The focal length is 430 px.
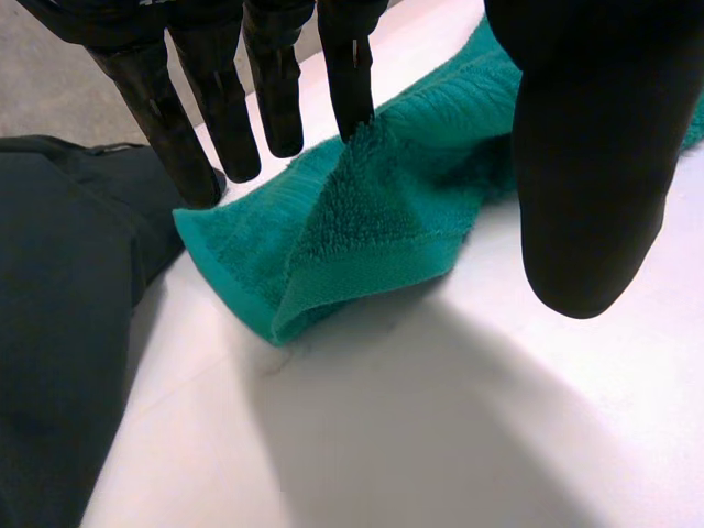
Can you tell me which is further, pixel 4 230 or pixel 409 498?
pixel 4 230

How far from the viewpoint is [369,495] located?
0.447 feet

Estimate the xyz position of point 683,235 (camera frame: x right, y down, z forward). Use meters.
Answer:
(0.121, -0.012, 0.157)

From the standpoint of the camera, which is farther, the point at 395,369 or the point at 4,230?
the point at 4,230

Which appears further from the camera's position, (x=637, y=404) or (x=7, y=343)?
(x=7, y=343)

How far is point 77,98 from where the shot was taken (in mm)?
581

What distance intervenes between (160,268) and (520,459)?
0.881 feet

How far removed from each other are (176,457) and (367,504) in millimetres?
94

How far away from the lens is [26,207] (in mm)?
232

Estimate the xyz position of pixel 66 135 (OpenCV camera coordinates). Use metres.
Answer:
(-0.399, -0.184, 0.596)

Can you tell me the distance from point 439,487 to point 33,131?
27.10 inches

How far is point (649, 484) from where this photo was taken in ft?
0.36

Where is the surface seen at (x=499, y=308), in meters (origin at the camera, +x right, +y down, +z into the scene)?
(0.057, 0.016, 0.167)

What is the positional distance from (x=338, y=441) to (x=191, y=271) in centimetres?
18.7

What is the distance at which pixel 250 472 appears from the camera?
0.530 ft

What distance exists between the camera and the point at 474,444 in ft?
0.44

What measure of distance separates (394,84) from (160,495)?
0.39m

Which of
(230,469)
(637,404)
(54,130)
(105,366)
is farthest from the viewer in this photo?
(54,130)

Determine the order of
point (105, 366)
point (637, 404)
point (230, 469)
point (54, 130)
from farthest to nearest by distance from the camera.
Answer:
point (54, 130) → point (105, 366) → point (230, 469) → point (637, 404)

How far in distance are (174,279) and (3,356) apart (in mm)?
116

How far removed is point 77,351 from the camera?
0.21 m

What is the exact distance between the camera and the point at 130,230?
252mm

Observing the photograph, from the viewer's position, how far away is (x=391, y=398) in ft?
0.52
